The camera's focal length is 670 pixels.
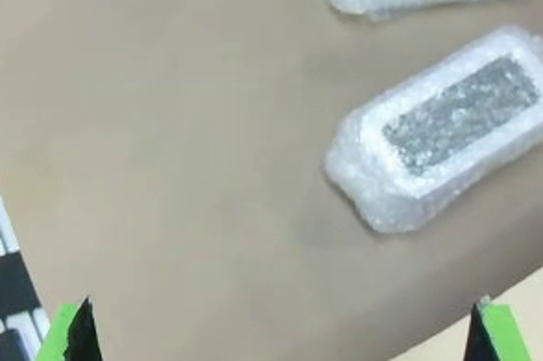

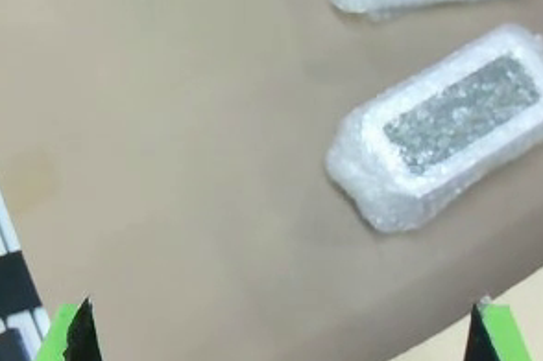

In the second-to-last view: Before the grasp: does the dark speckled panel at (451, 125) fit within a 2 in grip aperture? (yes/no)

yes

